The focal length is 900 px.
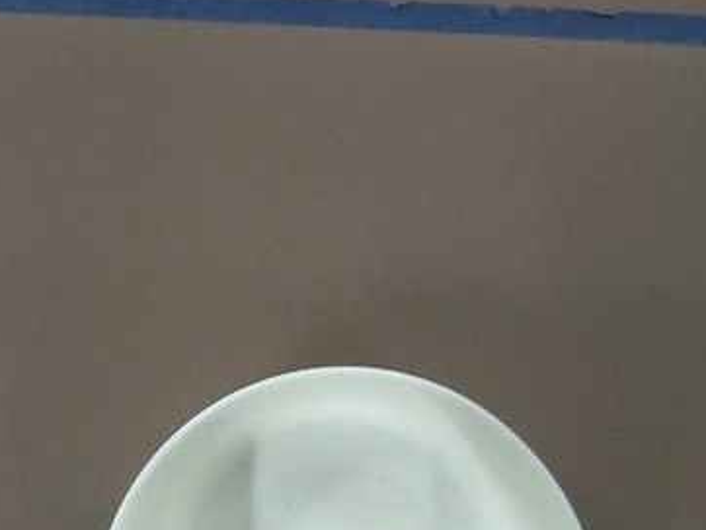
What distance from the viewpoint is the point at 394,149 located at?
27.4 cm

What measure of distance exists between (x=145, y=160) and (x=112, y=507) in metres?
0.10

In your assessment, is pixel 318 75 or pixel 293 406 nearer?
pixel 293 406

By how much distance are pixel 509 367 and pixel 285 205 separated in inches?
3.22

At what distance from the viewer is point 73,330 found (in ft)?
0.86

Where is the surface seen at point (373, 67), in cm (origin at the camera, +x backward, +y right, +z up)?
(-27.6, 0.6, 6.1)

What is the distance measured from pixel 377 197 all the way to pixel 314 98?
3.6 centimetres

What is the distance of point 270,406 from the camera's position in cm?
24.0

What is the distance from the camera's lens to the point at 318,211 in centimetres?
27.1

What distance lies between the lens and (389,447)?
252 mm

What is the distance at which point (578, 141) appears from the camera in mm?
278

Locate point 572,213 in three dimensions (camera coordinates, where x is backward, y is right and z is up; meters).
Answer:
(-0.276, 0.066, 0.016)

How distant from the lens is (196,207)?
0.881 feet

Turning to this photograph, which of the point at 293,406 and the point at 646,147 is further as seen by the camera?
the point at 646,147

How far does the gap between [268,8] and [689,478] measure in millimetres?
188

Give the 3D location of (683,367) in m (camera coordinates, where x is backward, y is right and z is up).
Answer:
(-0.273, 0.098, -0.030)

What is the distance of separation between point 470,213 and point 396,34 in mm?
60

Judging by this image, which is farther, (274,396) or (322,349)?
(322,349)

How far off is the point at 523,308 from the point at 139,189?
12.0cm

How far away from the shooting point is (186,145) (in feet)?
0.89

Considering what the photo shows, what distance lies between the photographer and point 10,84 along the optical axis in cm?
26.8
